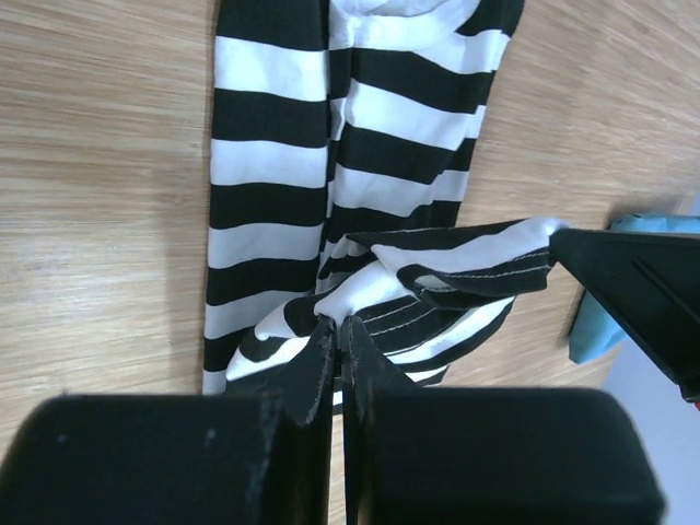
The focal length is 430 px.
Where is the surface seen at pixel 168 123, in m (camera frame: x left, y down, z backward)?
(0.071, -0.056, -0.167)

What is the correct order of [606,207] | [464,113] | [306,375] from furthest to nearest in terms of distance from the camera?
[606,207], [464,113], [306,375]

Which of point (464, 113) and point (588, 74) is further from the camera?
point (588, 74)

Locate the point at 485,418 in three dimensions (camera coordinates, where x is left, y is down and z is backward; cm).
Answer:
(-1.0, 1.2, -3.3)

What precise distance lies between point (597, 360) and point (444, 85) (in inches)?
20.18

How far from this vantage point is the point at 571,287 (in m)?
0.434

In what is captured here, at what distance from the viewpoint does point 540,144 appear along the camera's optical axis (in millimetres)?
307

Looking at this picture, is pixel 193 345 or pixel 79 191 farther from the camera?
pixel 193 345

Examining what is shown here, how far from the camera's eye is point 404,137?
214 mm

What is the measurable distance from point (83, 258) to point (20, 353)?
0.153 ft

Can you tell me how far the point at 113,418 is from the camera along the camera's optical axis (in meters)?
0.032

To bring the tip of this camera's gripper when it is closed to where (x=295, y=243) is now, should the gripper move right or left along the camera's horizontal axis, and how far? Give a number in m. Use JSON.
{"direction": "left", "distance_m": 0.024}

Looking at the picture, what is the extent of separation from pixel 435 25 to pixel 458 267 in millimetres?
117

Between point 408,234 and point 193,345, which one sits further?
point 193,345

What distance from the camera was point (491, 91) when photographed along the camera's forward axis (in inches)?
10.15

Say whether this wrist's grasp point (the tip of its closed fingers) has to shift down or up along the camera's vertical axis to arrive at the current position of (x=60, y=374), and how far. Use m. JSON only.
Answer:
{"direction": "down", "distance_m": 0.029}

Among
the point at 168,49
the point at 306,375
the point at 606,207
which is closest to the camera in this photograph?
the point at 306,375

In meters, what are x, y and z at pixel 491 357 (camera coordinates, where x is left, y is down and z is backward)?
(-0.131, 0.086, -0.399)

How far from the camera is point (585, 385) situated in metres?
0.592

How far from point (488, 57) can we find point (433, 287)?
13.2cm

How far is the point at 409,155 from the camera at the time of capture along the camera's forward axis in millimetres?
220

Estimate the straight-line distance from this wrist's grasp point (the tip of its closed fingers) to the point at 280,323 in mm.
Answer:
34

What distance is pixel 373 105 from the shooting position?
0.195 metres

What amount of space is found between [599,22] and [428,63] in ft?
0.558

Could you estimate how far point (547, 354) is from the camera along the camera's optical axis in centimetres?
47.0

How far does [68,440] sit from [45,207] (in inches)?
6.19

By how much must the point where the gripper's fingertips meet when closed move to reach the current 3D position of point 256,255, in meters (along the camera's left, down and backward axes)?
(0.043, -0.023, -0.060)
